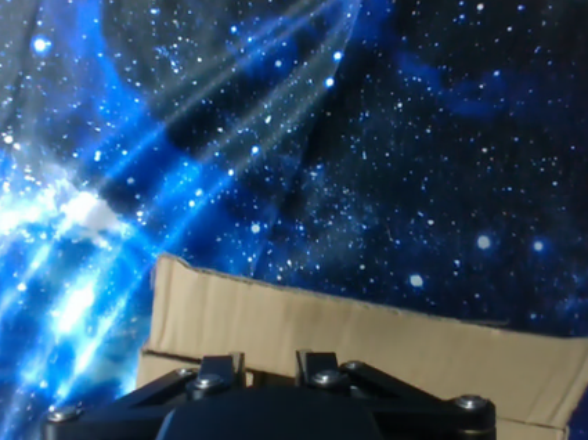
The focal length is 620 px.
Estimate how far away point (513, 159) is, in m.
0.427
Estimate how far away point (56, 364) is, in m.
0.449
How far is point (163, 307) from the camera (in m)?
0.291
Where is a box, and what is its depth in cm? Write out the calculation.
Position in the image: (222, 314)
Edge pixels: (152, 320), (585, 390)
Size in pixels = sqrt((585 - 152)^2 + (390 - 320)^2) = 439 px
True size ≈ 20.3 cm
Distance = focal length * true size / size in pixels = 620 * 20.3 / 439 = 28.7 cm
